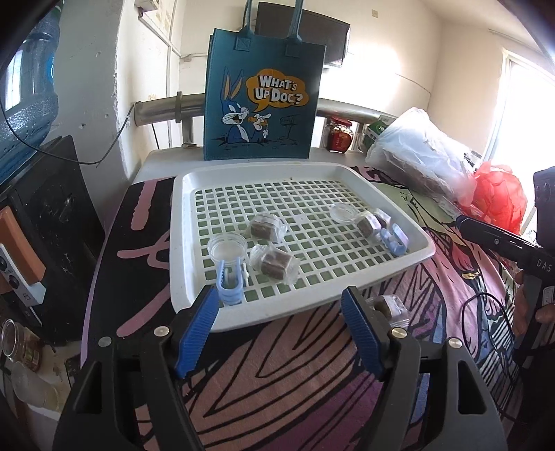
Less than 8 cm between the lens and the white tray seen at (184,283)? Format: JSON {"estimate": false}
distance camera the patterned cloth seen at (278,399)
[cm] Format: JSON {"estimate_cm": 12.6}
How far does the light-blue clip seen at (232,295) lie from the point of view of this shot (cm)? Format: JSON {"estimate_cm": 16.4}
Determine the distance from the light-blue clip seen at (232,295) to the teal cartoon tote bag seen at (264,101). [cm] Format: JSON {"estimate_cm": 41.5}
Of the spot at pixel (229,412) and the teal cartoon tote bag seen at (264,101), which lies nearer to the camera? Format: JSON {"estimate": "spot at pixel (229,412)"}
Let me know the depth of the spot at pixel (278,158). [cm] Format: JSON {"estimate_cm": 48.5}
I need to know: is the spot at pixel (106,315) nearer the camera than the spot at pixel (278,85) is? Format: JSON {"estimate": true}
